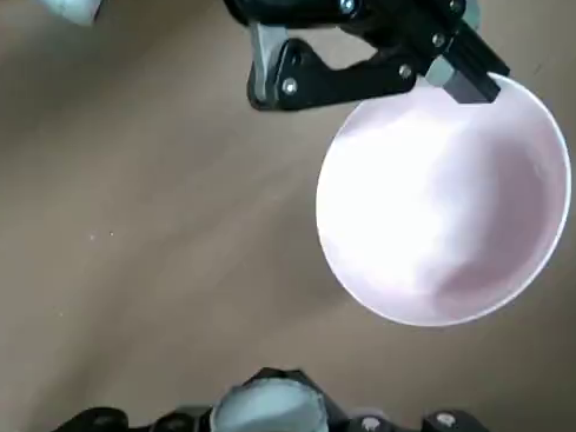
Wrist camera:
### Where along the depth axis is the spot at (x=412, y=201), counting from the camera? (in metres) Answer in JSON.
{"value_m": 0.274}

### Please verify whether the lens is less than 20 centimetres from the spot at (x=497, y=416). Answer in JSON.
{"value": false}

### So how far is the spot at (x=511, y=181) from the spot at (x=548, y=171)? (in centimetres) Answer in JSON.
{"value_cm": 2.5}

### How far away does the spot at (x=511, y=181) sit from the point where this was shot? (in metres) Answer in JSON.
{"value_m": 0.242}

